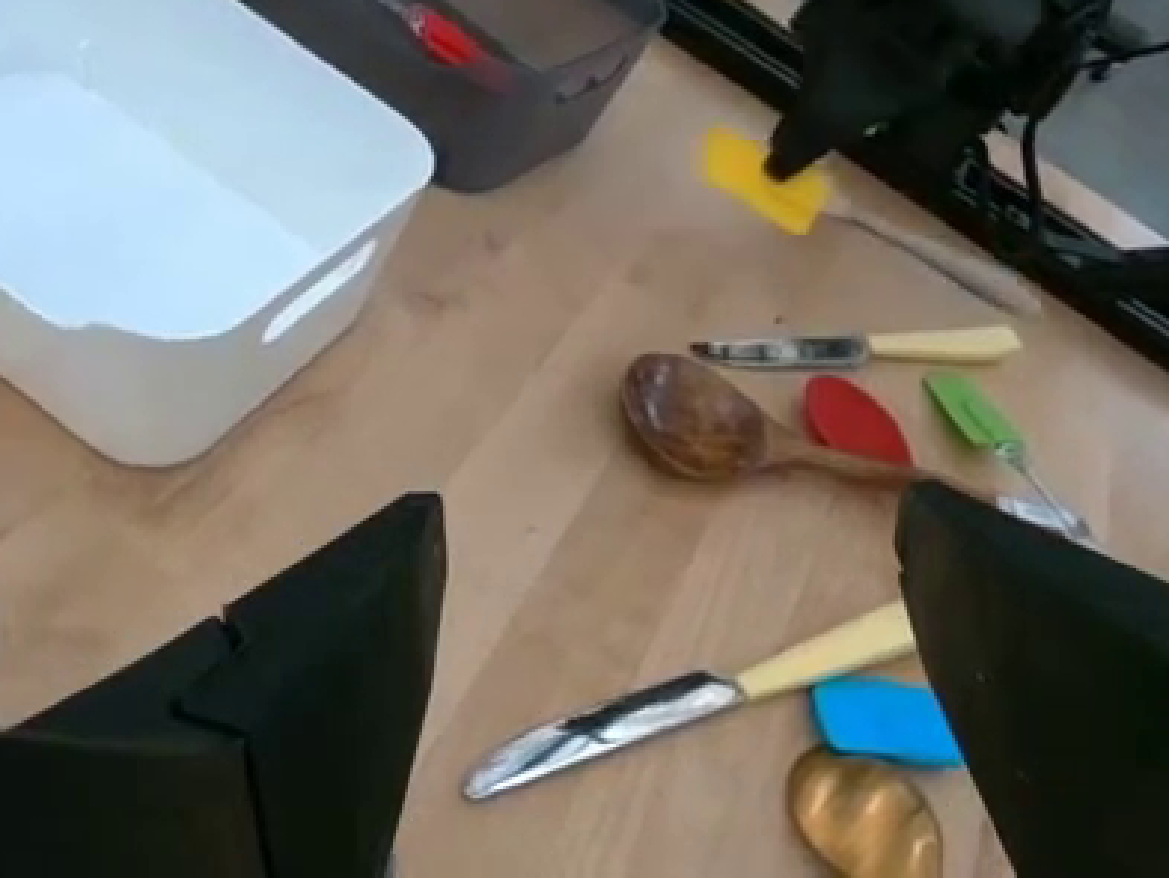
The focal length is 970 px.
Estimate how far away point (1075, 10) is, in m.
0.53
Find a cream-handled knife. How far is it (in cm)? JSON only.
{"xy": [867, 641], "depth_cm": 37.2}
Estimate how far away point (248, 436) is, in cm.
33.8
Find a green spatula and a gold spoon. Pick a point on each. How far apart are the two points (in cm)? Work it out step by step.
Green spatula: pixel (986, 427), depth ≈ 48.2 cm
Gold spoon: pixel (858, 805), depth ≈ 32.9 cm
Offset across the image ≈ 16.1 cm
Depth offset = 48.2 − 32.9 = 15.3 cm
Distance = √(offset across the image² + depth offset²) = √(16.1² + 15.3²) = 22.2 cm
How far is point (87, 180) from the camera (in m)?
0.38
